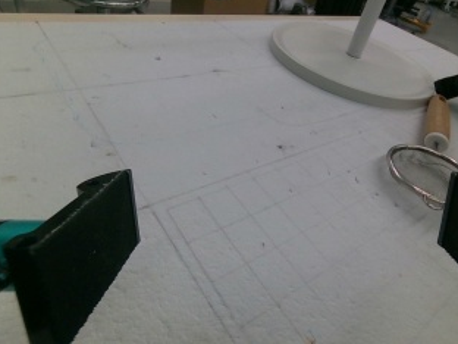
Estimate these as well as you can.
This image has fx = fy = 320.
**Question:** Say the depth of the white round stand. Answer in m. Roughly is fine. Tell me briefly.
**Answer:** About 0.37 metres from the camera.

